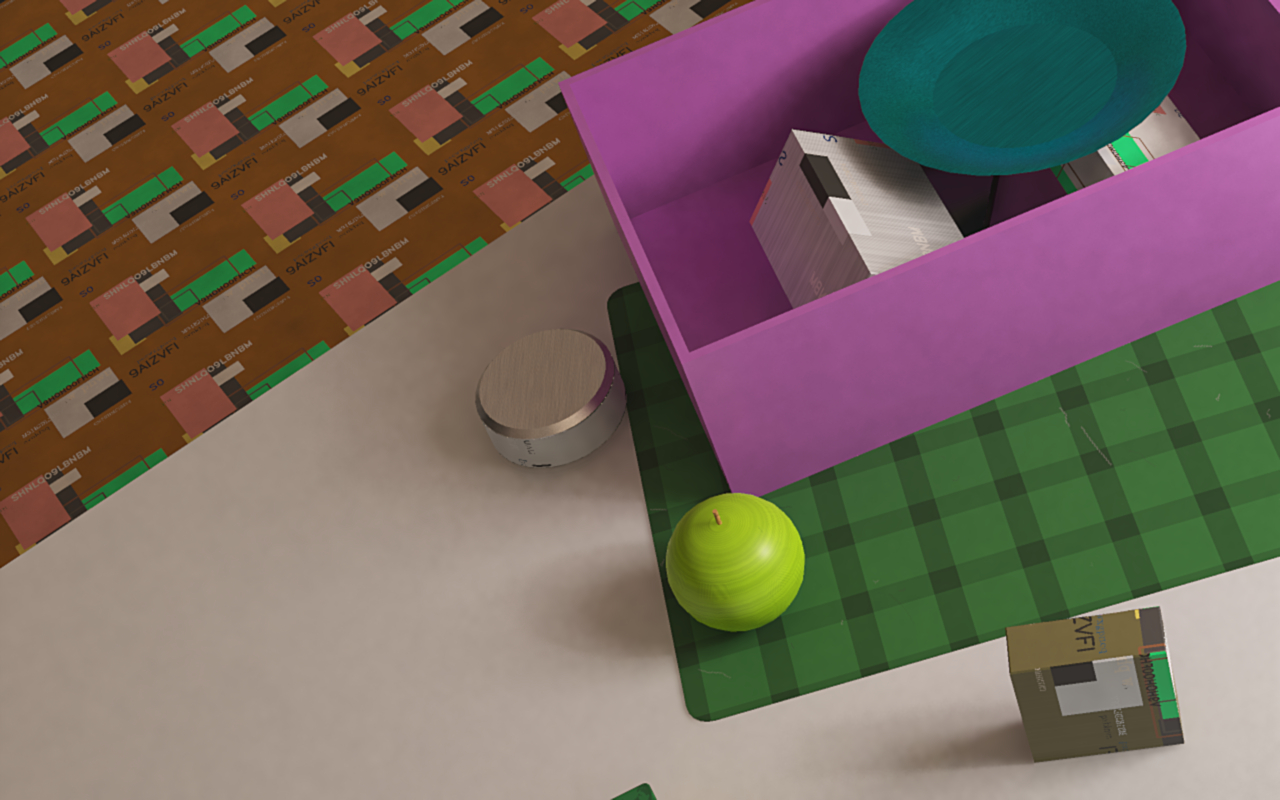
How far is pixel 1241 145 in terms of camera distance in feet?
4.101

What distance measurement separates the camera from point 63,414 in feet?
8.419

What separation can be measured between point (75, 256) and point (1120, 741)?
184.6cm

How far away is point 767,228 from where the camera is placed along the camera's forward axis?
138.2cm

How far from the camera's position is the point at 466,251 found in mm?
2560

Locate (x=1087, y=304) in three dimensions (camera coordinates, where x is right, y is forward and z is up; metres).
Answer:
(0.244, 1.299, 0.052)

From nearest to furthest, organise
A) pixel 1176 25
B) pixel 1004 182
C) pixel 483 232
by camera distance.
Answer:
pixel 1176 25
pixel 1004 182
pixel 483 232

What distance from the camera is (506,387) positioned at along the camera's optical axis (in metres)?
1.390

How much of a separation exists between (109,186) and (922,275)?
1753mm

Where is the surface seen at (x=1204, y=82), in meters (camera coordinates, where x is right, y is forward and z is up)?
(0.342, 1.444, 0.192)

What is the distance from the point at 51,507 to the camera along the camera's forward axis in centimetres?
247.5

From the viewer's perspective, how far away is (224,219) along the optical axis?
2.710 meters

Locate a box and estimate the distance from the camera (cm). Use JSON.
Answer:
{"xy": [1095, 684], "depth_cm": 111.8}

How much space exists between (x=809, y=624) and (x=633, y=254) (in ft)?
0.739

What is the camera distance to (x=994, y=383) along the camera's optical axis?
1321 millimetres

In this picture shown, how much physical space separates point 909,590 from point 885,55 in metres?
0.331

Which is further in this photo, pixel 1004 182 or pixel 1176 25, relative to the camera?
pixel 1004 182

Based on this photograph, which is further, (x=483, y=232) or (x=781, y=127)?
(x=483, y=232)
